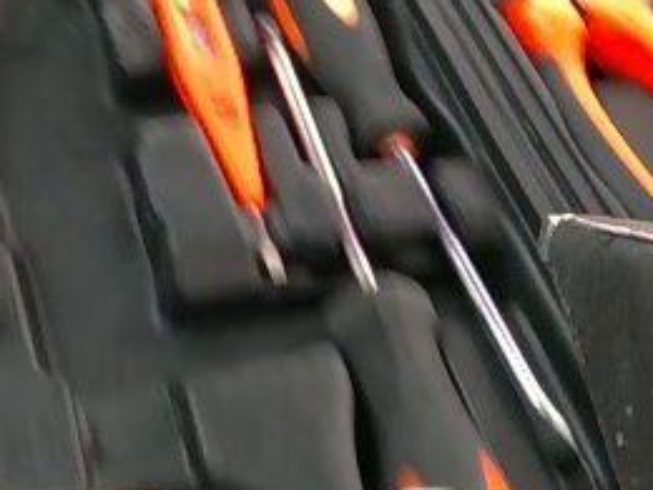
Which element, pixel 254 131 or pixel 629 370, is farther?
pixel 254 131

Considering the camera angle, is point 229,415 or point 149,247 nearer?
point 229,415

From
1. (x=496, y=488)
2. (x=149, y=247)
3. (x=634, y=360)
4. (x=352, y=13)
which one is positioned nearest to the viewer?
(x=634, y=360)

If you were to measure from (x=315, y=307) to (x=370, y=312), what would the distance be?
1.7 centimetres

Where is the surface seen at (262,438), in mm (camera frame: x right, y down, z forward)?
(-13, 38, 200)

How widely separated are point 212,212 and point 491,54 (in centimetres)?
9.0

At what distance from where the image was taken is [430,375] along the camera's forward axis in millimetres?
213

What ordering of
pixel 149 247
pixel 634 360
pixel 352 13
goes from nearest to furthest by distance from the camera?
pixel 634 360, pixel 149 247, pixel 352 13

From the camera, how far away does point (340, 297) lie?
23.3cm

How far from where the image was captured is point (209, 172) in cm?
23.9

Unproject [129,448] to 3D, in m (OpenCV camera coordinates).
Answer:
(-0.040, 0.041, 0.201)

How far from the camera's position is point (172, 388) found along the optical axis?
0.689 feet

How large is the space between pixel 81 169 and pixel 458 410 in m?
0.11

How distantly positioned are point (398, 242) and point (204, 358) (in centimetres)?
5.3

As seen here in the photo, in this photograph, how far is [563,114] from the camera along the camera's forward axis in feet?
0.86

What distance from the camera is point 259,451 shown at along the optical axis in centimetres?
19.9

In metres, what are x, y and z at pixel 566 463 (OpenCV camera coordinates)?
(0.048, 0.044, 0.215)

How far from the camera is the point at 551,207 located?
0.24m

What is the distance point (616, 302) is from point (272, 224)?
14.7 cm

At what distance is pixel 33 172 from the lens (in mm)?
253

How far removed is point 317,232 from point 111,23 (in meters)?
0.09

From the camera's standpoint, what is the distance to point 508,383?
0.23 metres
